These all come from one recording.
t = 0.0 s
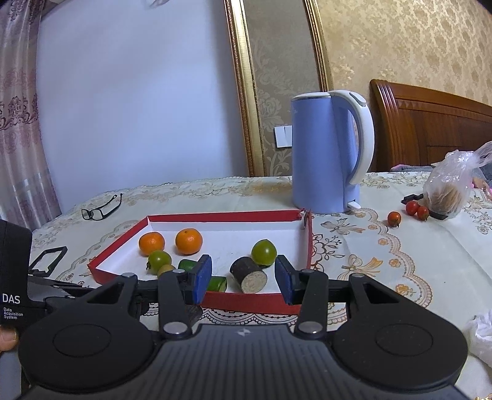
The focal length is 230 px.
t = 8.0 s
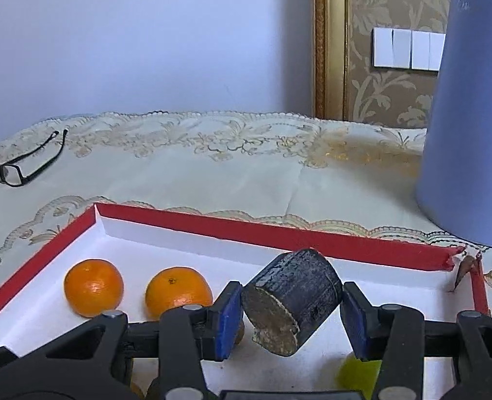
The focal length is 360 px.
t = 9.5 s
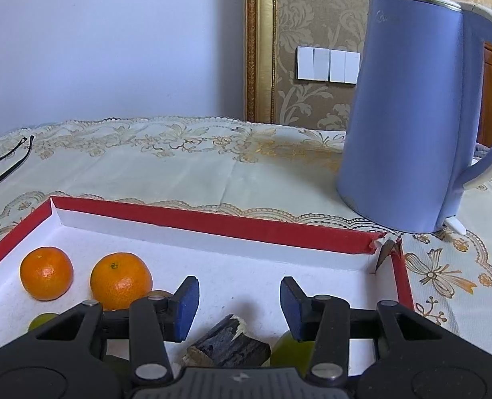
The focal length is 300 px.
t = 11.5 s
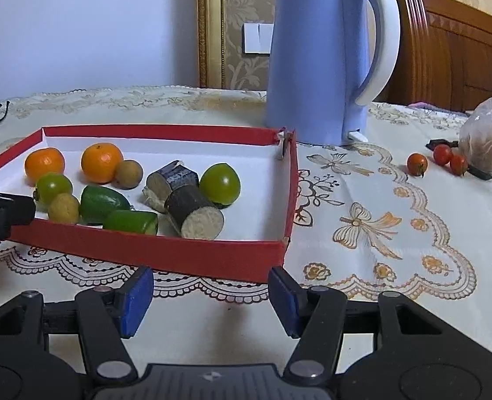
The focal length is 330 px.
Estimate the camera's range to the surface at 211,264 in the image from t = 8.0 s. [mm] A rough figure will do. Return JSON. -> {"answer_mm": 278}
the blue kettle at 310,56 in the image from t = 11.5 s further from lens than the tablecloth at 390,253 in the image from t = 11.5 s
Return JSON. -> {"answer": true}
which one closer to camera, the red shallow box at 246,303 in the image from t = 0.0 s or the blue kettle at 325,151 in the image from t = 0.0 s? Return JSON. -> {"answer": "red shallow box"}
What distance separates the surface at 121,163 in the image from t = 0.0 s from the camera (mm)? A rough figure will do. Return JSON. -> {"answer_mm": 1054}
